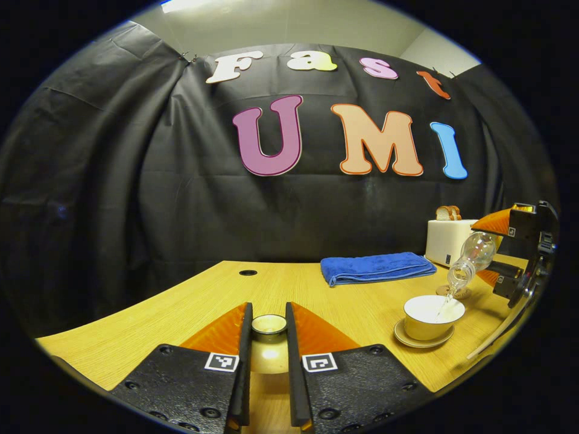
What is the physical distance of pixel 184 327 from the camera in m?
0.20

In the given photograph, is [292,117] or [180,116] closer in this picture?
[292,117]

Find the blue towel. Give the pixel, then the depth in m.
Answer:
(376, 267), 0.501 m

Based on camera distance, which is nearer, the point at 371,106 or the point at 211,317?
the point at 211,317

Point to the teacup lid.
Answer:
[269,341]

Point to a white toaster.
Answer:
[447, 240]

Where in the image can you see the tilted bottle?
(470,260)

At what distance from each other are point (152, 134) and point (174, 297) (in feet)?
2.15

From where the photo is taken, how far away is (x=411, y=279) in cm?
41.0

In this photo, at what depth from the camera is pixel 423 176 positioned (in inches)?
22.86

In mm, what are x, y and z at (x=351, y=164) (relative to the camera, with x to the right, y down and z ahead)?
(214, -199, 609)

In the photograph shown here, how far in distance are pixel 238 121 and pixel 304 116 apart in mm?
254

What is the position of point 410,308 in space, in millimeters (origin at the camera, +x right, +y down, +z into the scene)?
(152, 124, 177)

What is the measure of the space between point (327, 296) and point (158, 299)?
13.59 inches

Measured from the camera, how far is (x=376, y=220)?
2.043 feet

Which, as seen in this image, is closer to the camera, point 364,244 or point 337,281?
point 337,281

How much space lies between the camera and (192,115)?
0.62 meters

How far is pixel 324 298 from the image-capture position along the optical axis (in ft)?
1.20

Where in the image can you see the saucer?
(417, 343)

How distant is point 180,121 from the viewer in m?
0.59

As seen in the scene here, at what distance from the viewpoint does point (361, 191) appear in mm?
624

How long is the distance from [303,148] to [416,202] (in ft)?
1.51
